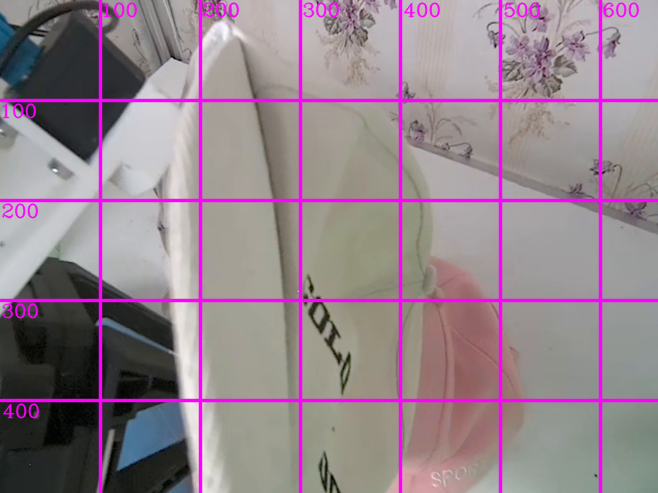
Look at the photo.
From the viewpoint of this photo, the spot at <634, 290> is 49.6 cm away.
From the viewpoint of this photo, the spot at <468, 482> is 39.7 cm away.
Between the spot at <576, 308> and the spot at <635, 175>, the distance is 14.9 cm.
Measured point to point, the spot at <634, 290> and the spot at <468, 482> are 23.2 cm apart.
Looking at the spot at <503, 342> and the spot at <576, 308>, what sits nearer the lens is the spot at <503, 342>.
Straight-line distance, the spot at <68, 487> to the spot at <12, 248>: 6.6 cm.
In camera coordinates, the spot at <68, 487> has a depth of 14.1 cm.
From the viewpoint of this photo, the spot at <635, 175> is 54.2 cm away.
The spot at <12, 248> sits 14.0 cm from the camera.
